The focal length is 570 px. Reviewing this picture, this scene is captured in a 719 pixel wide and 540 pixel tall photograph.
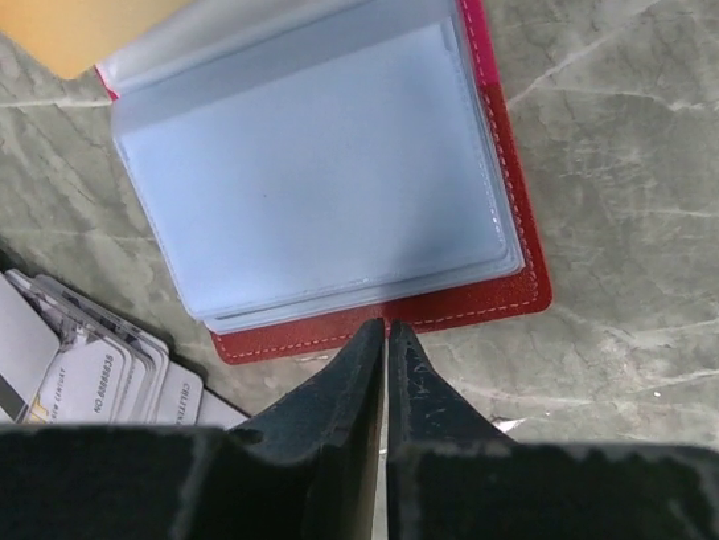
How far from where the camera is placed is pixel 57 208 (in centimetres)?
19.0

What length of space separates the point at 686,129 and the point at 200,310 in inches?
5.28

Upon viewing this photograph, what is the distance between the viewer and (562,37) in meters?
0.12

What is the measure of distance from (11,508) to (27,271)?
195 millimetres

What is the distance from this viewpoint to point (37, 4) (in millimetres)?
127

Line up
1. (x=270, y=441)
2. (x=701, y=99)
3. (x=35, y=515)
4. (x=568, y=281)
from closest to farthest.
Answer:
(x=35, y=515), (x=270, y=441), (x=701, y=99), (x=568, y=281)

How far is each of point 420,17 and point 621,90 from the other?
4.8 centimetres

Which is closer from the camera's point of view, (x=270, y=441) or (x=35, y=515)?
(x=35, y=515)

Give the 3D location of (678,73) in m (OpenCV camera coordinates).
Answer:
(0.070, -0.043, 0.119)

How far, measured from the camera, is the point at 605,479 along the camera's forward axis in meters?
0.03

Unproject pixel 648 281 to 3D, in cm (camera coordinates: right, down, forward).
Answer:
(7.2, 0.3, 13.6)

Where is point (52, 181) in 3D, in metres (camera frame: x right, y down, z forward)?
(-0.096, -0.028, 0.187)

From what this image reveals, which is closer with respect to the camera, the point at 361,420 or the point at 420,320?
the point at 361,420

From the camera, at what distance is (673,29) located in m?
0.12

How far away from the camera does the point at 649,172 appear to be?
12.8 cm

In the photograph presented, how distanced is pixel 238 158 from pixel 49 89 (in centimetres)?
7.3

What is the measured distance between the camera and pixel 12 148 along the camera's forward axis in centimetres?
18.8

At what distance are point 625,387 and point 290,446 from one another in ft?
0.36

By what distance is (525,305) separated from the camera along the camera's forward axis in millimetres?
146

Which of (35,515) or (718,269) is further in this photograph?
(718,269)

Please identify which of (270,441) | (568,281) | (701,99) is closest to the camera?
(270,441)

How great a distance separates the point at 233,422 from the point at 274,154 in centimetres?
9.7

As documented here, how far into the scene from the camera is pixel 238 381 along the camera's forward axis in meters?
0.19
